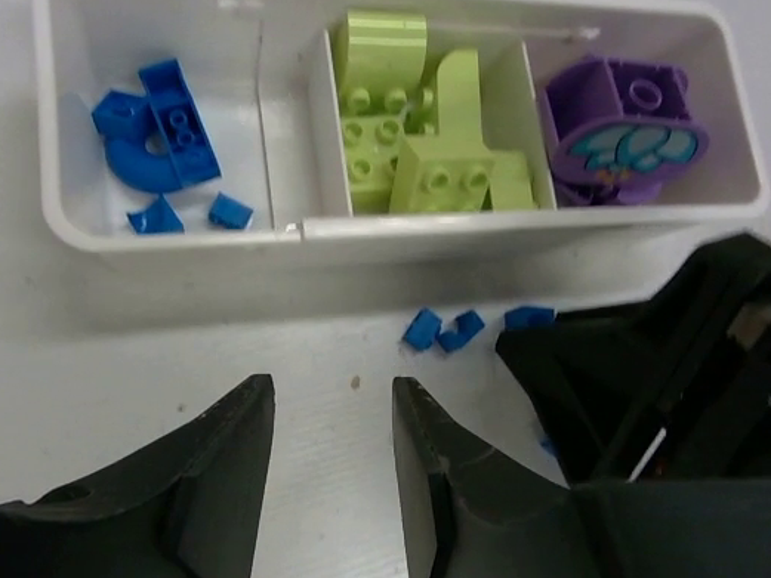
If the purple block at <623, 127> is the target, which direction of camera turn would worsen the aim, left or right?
left
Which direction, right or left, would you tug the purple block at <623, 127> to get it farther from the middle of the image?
right
